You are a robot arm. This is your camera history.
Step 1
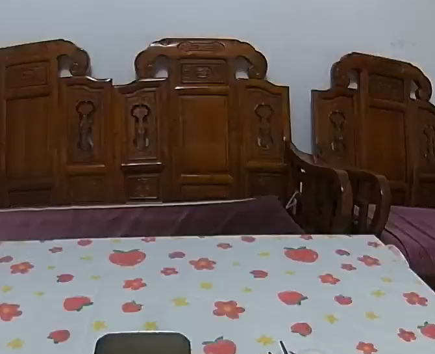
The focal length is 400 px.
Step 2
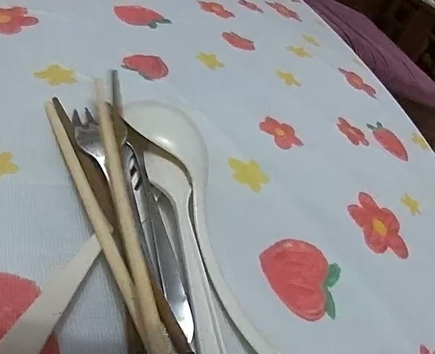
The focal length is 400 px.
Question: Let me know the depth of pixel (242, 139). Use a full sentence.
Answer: Looking through the camera, pixel (242, 139) is about 0.27 m away.

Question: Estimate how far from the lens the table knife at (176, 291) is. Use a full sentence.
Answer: The z-distance from the camera to the table knife at (176, 291) is 0.16 m.

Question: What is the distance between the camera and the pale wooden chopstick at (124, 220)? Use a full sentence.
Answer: Seen from the camera, the pale wooden chopstick at (124, 220) lies at a depth of 0.17 m.

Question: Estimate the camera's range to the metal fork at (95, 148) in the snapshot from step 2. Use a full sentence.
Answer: The metal fork at (95, 148) in the snapshot from step 2 appears at a camera distance of 0.20 m.

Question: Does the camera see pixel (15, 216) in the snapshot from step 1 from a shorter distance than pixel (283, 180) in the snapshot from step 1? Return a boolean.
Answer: true

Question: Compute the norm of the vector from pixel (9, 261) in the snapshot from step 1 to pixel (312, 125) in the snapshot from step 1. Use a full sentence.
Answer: In the real scene, pixel (9, 261) in the snapshot from step 1 and pixel (312, 125) in the snapshot from step 1 are separated by 1.30 m, point to point.

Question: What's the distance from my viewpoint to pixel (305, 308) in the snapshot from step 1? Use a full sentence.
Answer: The estimated depth of pixel (305, 308) in the snapshot from step 1 from the camera is 0.66 m.

